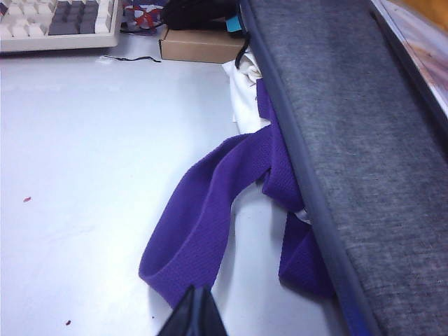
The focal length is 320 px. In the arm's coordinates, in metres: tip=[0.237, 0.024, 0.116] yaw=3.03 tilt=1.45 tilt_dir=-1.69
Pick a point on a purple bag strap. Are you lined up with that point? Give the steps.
Purple bag strap: pixel (197, 224)
Spot straight below the gripper: below the image
Error right in the image: about -0.011 m
Error up in the image: about 0.086 m
Image right, in the arm's axes = (cos(yaw), sin(yaw)) = (cos(3.03), sin(3.03)) = (-0.994, 0.111)
Image up, in the arm's axes = (-sin(yaw), cos(yaw)) = (-0.111, -0.994)
Move = error right * image right + error up * image up = -0.011 * (-0.994, 0.111) + 0.086 * (-0.111, -0.994) = (0.001, -0.087) m
Goal = tip + move = (0.237, 0.024) + (0.001, -0.087) = (0.238, -0.063) m
Distance to move = sqrt(0.001^2 + (-0.087)^2) = 0.087 m
Lined up (within 0.02 m)? 0.087 >= 0.02, so no
